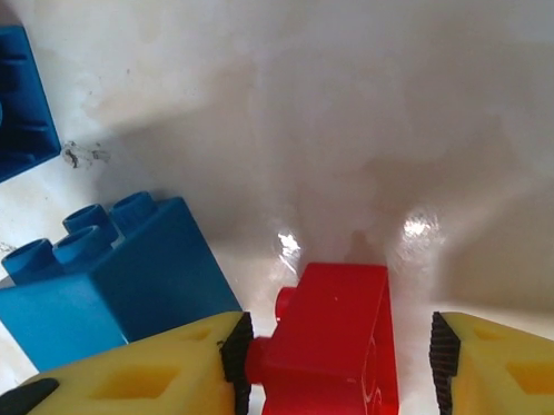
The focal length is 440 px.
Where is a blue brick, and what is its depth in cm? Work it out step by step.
Position in the image: (20, 132)
Opposite edges: (22, 28), (22, 171)
Size in the image = 171 - 28 = 143 px
Real size ~ 3.3 cm
Distance = focal length * real size / size in the image = 440 * 3.3 / 143 = 10.2 cm
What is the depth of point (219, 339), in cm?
7.5
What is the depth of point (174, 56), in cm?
9.2
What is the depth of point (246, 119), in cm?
9.4
